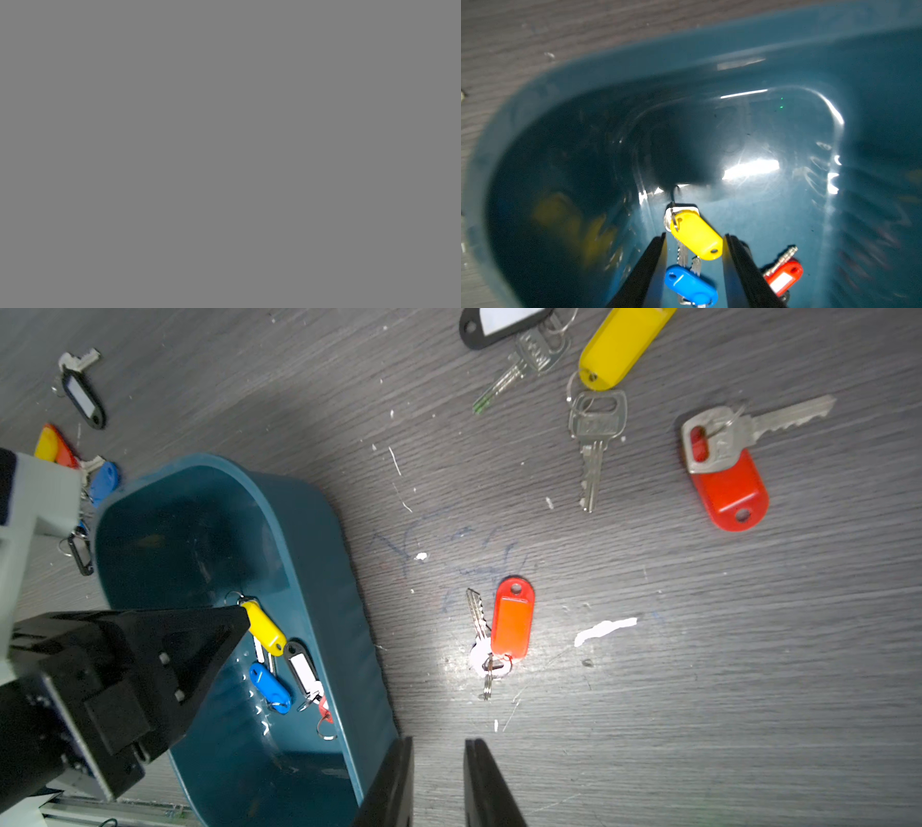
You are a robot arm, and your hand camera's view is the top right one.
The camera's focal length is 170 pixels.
Q1. Relative to the TCP, is the red tag @ (783,276) off to the right?
A1. yes

Q2. Measure how far the blue tag @ (690,282) sits above or below the gripper's centerline in the wrist view. Use a full sentence.
A2. According to the wrist camera, the blue tag @ (690,282) sits relative to the claw's center line at 58 millimeters down.

Q3. How far must the end effector move forward until its tips are level with the yellow tag @ (697,234)? Use a full sentence.
A3. The remaining forward travel before the fingers are even with the yellow tag @ (697,234) is 18 millimeters.

Q4. What is the depth value of the blue tag @ (690,282)? Use a full sentence.
A4. The camera is separated from the blue tag @ (690,282) by 133 millimeters.

Q5. Gripper pointing at the yellow tag @ (697,234) with under 24 millimeters of offset from its axis?
A5. yes

Q6. In image space from the wrist cam, does the gripper go up or down toward the red tag @ (783,276)? Use a full sentence.
A6. The gripper, to aim squarely at the red tag @ (783,276), must move in the image down.

